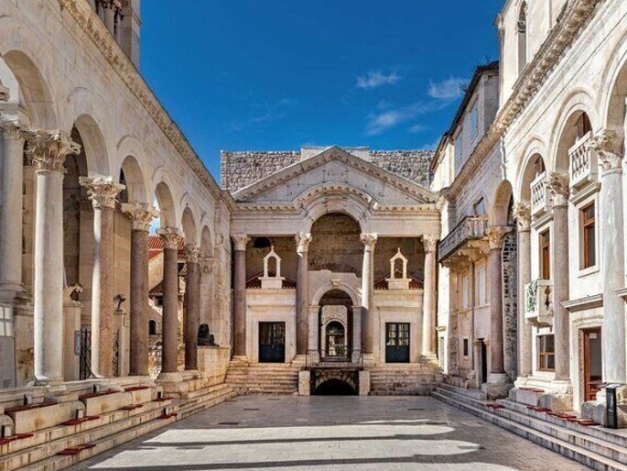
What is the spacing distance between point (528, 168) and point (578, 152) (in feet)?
13.9

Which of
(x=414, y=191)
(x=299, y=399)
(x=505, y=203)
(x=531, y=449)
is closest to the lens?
(x=531, y=449)

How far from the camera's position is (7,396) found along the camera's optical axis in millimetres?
14014

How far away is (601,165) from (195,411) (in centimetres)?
1494

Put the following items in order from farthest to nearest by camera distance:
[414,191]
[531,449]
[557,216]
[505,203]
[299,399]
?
[414,191] > [299,399] > [505,203] > [557,216] > [531,449]

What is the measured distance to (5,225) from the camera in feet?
56.9

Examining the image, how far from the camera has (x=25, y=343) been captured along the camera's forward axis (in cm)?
1690

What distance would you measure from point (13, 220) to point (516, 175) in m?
14.0

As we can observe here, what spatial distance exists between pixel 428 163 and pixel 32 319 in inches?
1283

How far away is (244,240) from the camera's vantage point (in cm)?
3927

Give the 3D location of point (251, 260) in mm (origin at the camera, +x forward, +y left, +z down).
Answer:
(42490, 3325, 1345)

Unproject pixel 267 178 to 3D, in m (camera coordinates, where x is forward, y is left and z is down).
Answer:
(38.70, 2.23, -2.79)

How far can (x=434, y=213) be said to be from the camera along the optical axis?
127 feet

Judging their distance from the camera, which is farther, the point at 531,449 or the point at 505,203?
the point at 505,203

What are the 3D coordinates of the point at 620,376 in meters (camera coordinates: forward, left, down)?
(15.27, -5.92, 2.71)

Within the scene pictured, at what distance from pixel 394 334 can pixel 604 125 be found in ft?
82.3

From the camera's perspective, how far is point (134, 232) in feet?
75.0

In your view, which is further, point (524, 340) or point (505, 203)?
point (505, 203)

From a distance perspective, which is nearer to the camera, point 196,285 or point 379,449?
point 379,449

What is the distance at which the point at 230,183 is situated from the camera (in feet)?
150

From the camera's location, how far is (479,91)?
94.9 feet

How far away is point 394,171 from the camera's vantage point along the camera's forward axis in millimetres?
46485

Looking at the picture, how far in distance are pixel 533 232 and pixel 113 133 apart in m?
11.9
